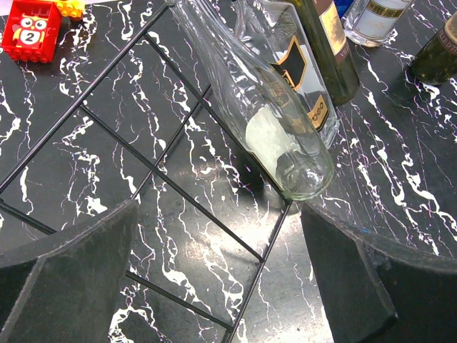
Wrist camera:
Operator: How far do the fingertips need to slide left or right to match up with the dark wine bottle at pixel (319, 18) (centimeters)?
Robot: Roughly 12.2 centimeters right for the dark wine bottle at pixel (319, 18).
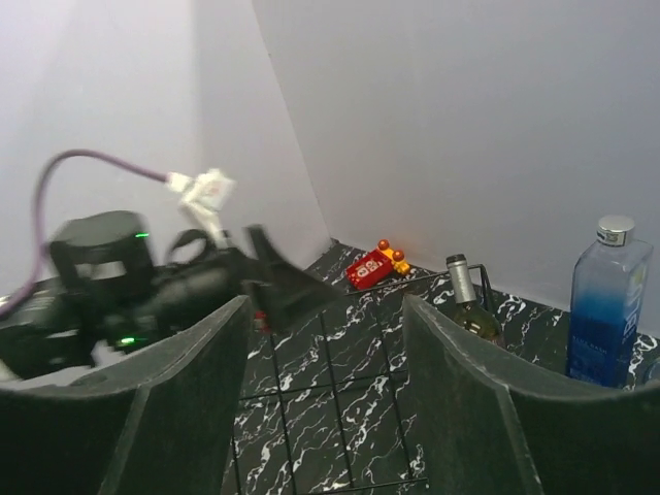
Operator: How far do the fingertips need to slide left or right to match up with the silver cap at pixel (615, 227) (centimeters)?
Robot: Roughly 30.9 centimeters right for the silver cap at pixel (615, 227).
